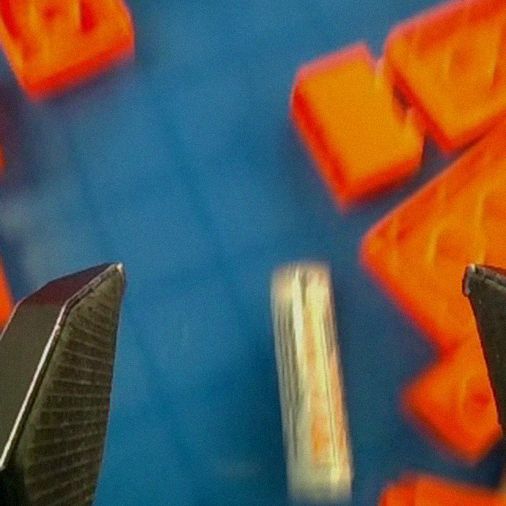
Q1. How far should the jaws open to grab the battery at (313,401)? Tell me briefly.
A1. Just about 1.5 centimeters.

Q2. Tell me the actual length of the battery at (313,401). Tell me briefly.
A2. It measures roughly 5.5 centimeters.

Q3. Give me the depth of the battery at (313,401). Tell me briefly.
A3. The camera is 13.6 centimeters from the battery at (313,401).

